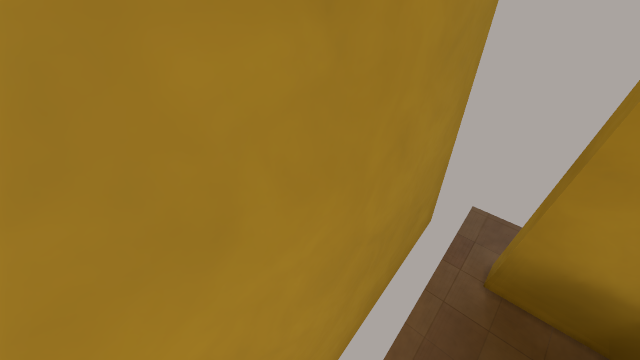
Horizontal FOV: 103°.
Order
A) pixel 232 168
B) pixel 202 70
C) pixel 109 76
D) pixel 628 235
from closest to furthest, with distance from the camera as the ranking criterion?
pixel 109 76 → pixel 202 70 → pixel 232 168 → pixel 628 235

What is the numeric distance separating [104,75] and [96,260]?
0.237m

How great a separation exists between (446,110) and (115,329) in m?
1.463

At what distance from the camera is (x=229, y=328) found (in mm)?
639

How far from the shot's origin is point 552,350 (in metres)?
1.752

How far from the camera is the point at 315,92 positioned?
521mm

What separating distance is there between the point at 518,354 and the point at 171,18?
2.542 metres

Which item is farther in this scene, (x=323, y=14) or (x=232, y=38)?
(x=323, y=14)

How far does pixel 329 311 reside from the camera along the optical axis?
1.222 m

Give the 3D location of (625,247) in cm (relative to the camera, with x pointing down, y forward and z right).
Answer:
(31.5, 119.2, 142.5)

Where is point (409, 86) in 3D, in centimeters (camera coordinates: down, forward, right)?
(-31.3, 85.4, 29.9)

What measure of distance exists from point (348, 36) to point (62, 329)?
26.16 inches

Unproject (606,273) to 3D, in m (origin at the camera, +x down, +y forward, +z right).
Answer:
(0.487, 1.330, 1.492)

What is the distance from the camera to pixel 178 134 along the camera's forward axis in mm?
350

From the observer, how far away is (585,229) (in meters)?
1.262

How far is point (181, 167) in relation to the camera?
373 mm

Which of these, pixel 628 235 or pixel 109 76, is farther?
pixel 628 235

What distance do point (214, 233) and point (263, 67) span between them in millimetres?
305

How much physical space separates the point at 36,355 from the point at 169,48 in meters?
0.426

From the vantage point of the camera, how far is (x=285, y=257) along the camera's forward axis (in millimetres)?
703

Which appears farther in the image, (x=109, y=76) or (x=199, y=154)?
(x=199, y=154)

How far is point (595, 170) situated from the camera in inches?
42.60

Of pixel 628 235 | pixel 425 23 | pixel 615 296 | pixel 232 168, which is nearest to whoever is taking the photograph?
pixel 232 168
